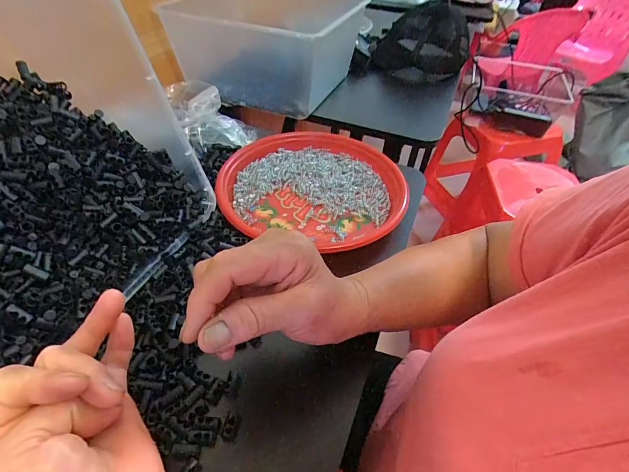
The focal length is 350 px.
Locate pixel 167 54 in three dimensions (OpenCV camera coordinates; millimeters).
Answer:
(-256, -315, 609)

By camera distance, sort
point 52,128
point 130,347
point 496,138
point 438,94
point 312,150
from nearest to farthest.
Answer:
point 130,347
point 52,128
point 312,150
point 438,94
point 496,138

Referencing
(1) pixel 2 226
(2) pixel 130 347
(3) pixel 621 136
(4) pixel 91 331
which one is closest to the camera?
(4) pixel 91 331

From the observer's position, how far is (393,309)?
0.942 ft

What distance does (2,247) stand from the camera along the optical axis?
27.3 cm

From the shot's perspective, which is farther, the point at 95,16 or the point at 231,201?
the point at 231,201

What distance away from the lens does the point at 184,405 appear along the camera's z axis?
0.891ft

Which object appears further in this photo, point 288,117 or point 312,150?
point 288,117

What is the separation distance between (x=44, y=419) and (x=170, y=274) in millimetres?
177

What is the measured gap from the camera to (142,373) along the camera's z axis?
289 mm

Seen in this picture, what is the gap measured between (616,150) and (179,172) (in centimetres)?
207.9

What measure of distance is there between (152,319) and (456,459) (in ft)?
0.84

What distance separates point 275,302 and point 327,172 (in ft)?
1.04

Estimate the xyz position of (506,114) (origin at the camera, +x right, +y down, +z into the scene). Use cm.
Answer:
(67.0, -42.5, 123.6)

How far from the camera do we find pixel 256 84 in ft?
2.19

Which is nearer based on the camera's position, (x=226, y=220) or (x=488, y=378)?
(x=488, y=378)

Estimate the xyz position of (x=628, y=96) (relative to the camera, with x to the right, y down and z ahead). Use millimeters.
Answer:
(1409, -628, 1595)

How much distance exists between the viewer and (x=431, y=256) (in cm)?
34.5

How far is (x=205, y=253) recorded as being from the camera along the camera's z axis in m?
0.36

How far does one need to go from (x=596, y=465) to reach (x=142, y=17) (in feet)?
2.38

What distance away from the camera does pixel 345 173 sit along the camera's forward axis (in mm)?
501

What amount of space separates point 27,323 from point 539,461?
0.34 meters

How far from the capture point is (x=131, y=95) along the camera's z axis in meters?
0.35
